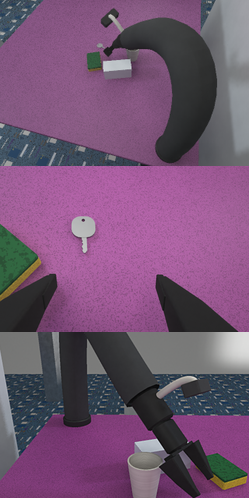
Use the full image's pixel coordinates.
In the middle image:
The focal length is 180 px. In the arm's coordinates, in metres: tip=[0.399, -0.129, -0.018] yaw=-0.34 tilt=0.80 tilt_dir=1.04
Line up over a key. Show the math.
Key: pixel (83, 229)
Going straight down, the gripper lands at: (100, 288)
Gap right in the picture: about -0.024 m
Gap up in the picture: about 0.065 m
Picture right, in the arm's axes = (cos(yaw), sin(yaw)) = (cos(-0.34), sin(-0.34)) = (0.943, -0.333)
Picture up, in the arm's axes = (-sin(yaw), cos(yaw)) = (0.333, 0.943)
Move = gap right * picture right + gap up * picture up = -0.024 * (0.943, -0.333) + 0.065 * (0.333, 0.943) = (-0.001, 0.069) m
Target = tip + move = (0.399, -0.129) + (-0.001, 0.069) = (0.398, -0.060) m
Length of the move = sqrt((-0.001)^2 + 0.069^2) = 0.069 m
Lined up before moving (within 0.02 m)? 0.069 >= 0.02, so no
